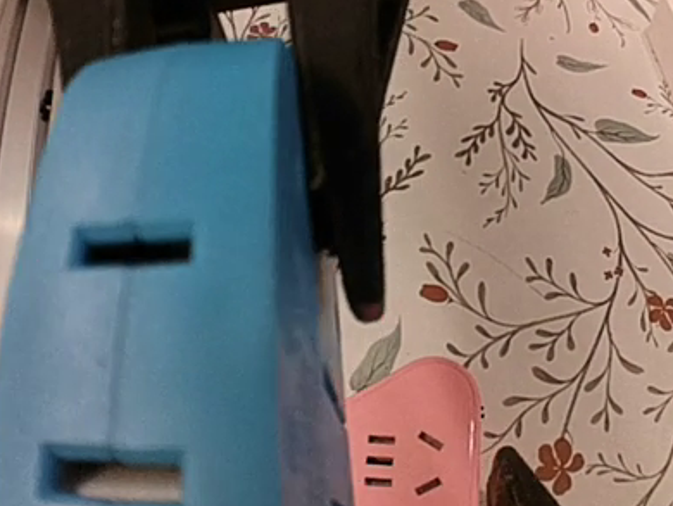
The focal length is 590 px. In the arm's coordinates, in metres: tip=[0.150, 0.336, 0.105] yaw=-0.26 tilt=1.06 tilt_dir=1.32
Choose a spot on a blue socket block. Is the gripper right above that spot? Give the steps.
Blue socket block: at (123, 370)
Going straight down, the gripper lands at: (384, 502)
Offset right in the picture ≈ -0.011 m
Offset up in the picture ≈ -0.004 m
Picture right, in the arm's axes = (cos(yaw), sin(yaw)) = (cos(-0.26), sin(-0.26)) = (0.966, -0.257)
Picture up, in the arm's axes = (-sin(yaw), cos(yaw)) = (0.257, 0.966)
Move = offset right × picture right + offset up × picture up = -0.011 × (0.966, -0.257) + (-0.004) × (0.257, 0.966) = (-0.012, -0.001) m
New position = tip + move = (0.150, 0.336) + (-0.012, -0.001) = (0.138, 0.335) m
Length of the move = √((-0.012)² + (-0.001)²) = 0.012 m
Lined up (within 0.02 m)? 0.012 < 0.02, so yes
